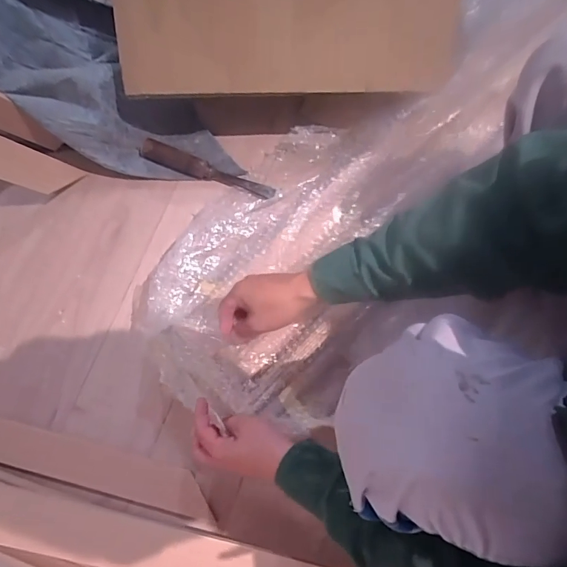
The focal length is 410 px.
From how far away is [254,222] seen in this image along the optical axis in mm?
679

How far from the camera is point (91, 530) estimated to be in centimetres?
48.0

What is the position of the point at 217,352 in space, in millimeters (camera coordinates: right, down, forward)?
(-90, 94, 555)

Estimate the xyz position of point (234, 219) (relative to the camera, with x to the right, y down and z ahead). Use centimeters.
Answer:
(-8.1, -10.5, 67.4)

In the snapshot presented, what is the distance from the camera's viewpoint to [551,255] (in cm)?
32.1

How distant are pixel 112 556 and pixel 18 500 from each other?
127 mm

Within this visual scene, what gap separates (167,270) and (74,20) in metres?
0.54

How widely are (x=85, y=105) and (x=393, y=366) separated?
618 mm

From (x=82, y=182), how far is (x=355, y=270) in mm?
520

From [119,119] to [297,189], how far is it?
1.015 ft

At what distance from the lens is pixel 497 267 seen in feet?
1.16

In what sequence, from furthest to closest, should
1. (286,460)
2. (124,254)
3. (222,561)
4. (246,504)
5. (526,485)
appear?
(124,254), (246,504), (222,561), (286,460), (526,485)

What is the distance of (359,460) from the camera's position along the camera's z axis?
0.900 ft

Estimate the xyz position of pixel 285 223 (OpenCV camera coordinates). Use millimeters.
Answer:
(2, -96, 657)

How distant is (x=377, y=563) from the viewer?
39.3 centimetres

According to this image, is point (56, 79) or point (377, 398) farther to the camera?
point (56, 79)

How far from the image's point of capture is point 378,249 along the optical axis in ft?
1.37

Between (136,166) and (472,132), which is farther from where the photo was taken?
(136,166)

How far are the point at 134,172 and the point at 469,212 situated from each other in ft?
1.81

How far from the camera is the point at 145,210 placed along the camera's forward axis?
0.71 m

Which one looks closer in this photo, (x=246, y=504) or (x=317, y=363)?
(x=317, y=363)

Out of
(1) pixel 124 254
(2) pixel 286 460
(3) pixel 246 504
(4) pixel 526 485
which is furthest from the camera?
(1) pixel 124 254

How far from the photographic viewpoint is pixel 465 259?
36.7 cm
